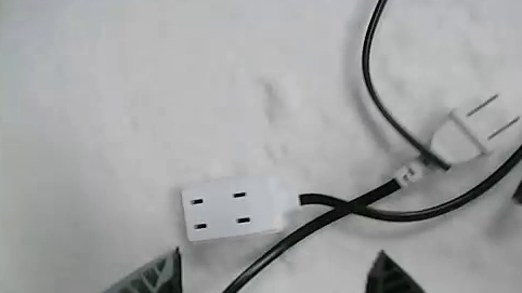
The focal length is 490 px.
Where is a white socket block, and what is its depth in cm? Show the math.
Pixel: (232, 212)
Edge pixels: (183, 213), (297, 198)
Span in the image = √((297 - 183)² + (213 - 198)²) = 115 px
Actual span ≈ 5.6 cm
Distance = focal length × actual span / span in the image = 490 × 5.6 / 115 = 23.9 cm
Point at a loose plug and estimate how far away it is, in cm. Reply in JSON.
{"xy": [470, 129], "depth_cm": 21.0}
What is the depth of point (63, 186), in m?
0.290
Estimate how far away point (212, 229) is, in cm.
23.1
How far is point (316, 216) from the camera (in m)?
0.231
